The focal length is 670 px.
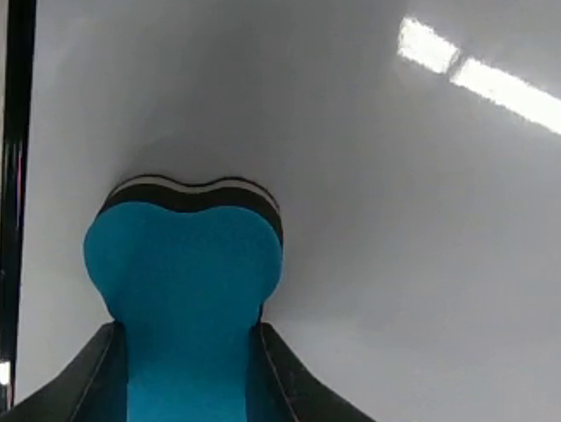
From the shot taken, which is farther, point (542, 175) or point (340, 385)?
point (340, 385)

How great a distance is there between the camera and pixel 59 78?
144mm

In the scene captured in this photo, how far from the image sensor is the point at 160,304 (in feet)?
0.46

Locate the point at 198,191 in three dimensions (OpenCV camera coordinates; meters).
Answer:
(-0.018, -0.004, 0.145)

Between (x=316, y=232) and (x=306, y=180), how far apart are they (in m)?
0.01

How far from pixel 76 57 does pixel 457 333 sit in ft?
0.36

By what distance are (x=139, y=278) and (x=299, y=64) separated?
5.5cm

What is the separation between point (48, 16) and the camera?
13.9 cm

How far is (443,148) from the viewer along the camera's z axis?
148 mm

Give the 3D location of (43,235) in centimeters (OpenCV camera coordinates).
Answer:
(-5.8, 0.6, 15.8)

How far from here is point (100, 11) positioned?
138mm

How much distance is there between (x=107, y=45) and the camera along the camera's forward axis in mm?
141

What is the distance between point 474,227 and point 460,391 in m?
0.04

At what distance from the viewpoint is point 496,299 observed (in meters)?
0.16

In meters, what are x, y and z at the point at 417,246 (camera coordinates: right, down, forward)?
(0.031, 0.008, 0.156)

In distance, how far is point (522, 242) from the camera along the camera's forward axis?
6.11 inches

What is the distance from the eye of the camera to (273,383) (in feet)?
0.34

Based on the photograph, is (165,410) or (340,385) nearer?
(165,410)

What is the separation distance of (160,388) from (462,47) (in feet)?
0.31

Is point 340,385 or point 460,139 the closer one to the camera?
point 460,139

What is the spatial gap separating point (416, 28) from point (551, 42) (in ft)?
0.09
